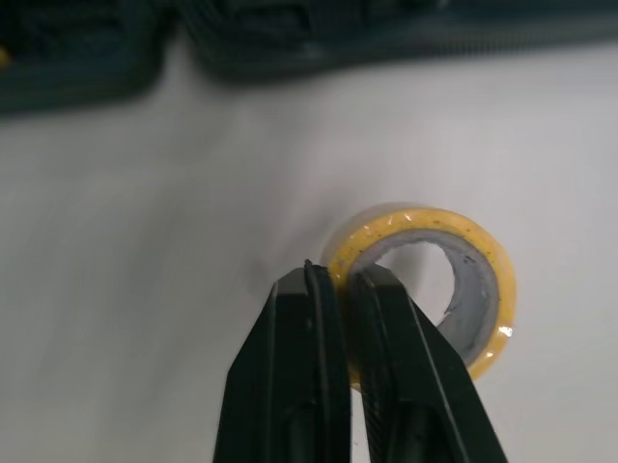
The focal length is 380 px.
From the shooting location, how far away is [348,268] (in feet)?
0.29

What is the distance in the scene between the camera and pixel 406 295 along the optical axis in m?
0.07

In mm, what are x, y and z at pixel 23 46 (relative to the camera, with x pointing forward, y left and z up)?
(110, 84, 55)

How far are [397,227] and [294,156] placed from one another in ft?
0.18

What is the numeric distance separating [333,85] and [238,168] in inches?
1.72

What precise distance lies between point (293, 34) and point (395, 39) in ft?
0.10

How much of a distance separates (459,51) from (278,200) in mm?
83

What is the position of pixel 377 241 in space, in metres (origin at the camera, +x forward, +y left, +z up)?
(0.087, -0.015, -0.002)

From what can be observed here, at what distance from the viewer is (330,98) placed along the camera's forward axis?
13.1cm

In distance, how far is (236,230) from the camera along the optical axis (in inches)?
4.99

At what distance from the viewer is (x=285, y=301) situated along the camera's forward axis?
0.07 meters

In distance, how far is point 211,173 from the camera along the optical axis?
4.98 inches

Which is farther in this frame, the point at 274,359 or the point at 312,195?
the point at 312,195

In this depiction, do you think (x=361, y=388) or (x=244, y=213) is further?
(x=244, y=213)

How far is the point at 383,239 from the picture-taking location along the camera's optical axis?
0.09 metres

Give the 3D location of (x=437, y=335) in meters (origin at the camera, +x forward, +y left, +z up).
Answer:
(0.069, -0.023, -0.019)

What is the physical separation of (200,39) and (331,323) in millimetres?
92

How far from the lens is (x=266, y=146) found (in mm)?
129

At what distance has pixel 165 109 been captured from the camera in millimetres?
125

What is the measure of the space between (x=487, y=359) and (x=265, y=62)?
0.341 feet

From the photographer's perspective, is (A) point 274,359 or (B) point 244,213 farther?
(B) point 244,213
